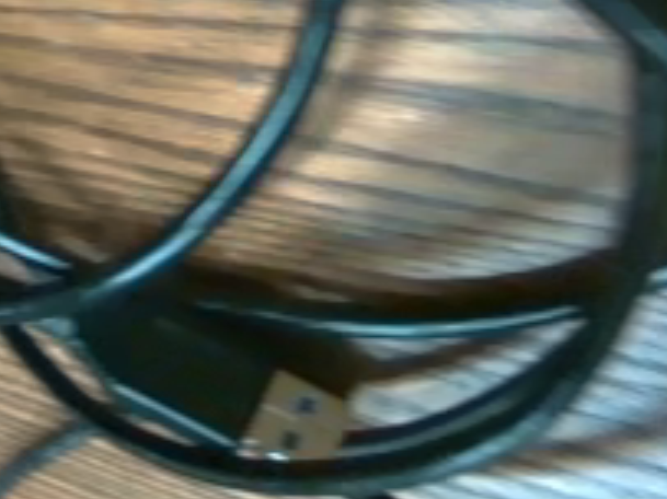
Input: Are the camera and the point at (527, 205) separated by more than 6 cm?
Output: yes
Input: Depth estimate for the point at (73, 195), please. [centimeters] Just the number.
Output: 17.9
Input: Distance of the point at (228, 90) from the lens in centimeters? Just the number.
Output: 15.9
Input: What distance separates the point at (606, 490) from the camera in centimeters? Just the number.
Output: 15.9
